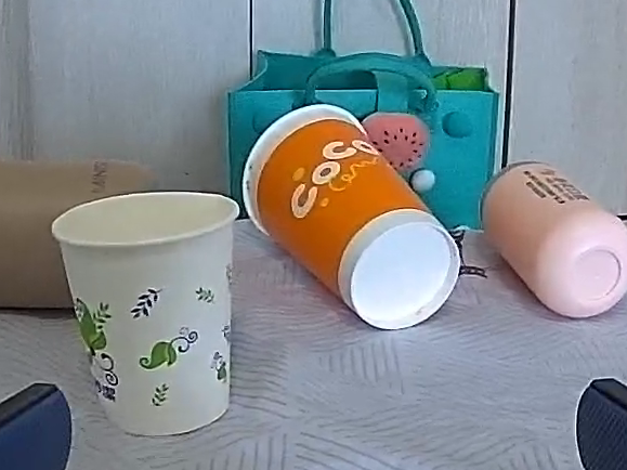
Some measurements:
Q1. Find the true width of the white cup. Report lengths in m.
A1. 0.057

